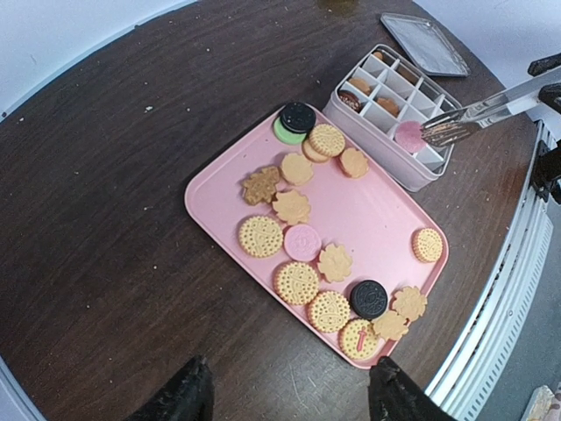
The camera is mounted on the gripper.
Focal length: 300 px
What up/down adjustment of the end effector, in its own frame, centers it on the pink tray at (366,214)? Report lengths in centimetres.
The up/down offset of the pink tray at (366,214) from the tool axis, in gripper coordinates, is 5.9 centimeters down.
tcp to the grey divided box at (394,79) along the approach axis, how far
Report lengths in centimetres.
The remaining forward travel before the fingers are even with the grey divided box at (394,79) is 39.8 centimeters.
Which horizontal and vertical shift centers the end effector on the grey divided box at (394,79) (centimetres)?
Lining up the fingers on the grey divided box at (394,79) means moving them 16.1 centimeters right and 11.9 centimeters up.
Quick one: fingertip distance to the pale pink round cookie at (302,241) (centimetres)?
Distance from the claw tips to the pale pink round cookie at (302,241) is estimated at 24.1 centimeters.
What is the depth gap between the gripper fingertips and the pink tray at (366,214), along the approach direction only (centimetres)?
Along the gripper's pointing direction, the pink tray at (366,214) lies ahead of the fingertips by 27.6 centimeters.
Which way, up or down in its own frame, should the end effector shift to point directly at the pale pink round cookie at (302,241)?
In the end effector's frame, pointing straight at the pale pink round cookie at (302,241) requires the gripper to move down.
